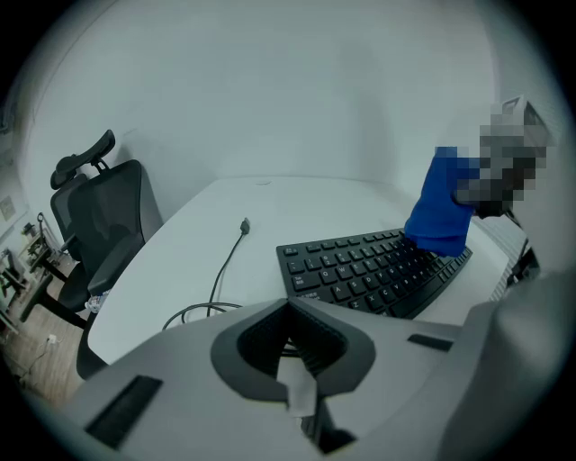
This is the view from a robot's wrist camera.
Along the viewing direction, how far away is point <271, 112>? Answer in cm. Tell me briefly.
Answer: In camera coordinates, point <271, 112> has a depth of 39.4 cm.
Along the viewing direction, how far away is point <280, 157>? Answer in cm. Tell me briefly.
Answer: In camera coordinates, point <280, 157> has a depth of 49.0 cm.
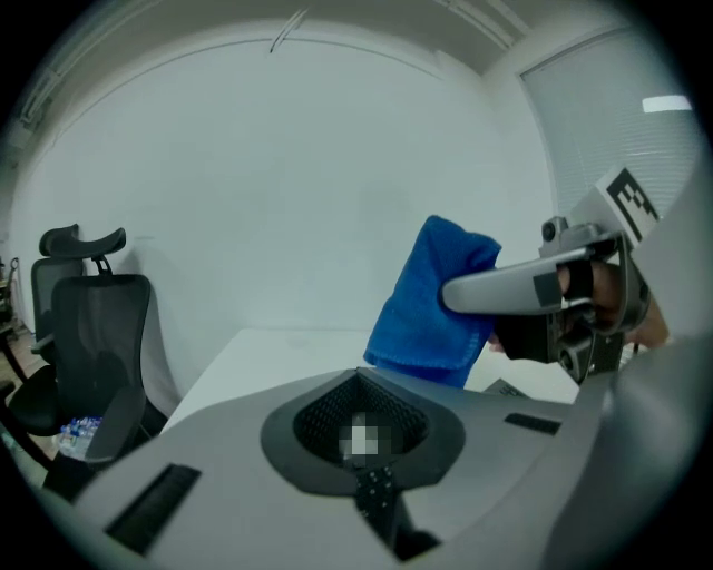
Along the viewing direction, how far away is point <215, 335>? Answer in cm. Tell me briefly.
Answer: In camera coordinates, point <215, 335> has a depth of 48.0 cm.
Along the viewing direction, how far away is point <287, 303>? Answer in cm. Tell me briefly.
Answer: In camera coordinates, point <287, 303> has a depth of 53.0 cm.
